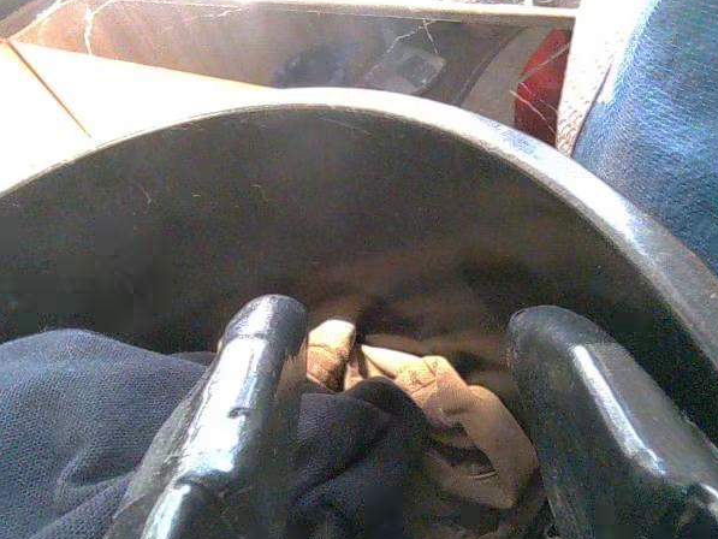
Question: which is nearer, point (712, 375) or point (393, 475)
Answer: In the comparison between point (712, 375) and point (393, 475), the closer to the camera is point (712, 375).

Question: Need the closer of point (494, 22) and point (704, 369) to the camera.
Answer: Weighing point (494, 22) against point (704, 369) for camera distance, the nearer is point (704, 369).

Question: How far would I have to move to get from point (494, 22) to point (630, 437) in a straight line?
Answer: Between point (494, 22) and point (630, 437), the distance is 32.4 centimetres.

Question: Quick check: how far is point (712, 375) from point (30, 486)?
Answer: Going straight from point (712, 375) to point (30, 486) covers 14.2 centimetres.

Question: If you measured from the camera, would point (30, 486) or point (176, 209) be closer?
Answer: Measured from the camera, the closer of point (30, 486) and point (176, 209) is point (30, 486).

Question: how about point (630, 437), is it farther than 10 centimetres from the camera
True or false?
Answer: false

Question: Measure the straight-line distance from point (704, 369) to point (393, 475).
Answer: The distance separating point (704, 369) and point (393, 475) is roughly 10.0 centimetres.

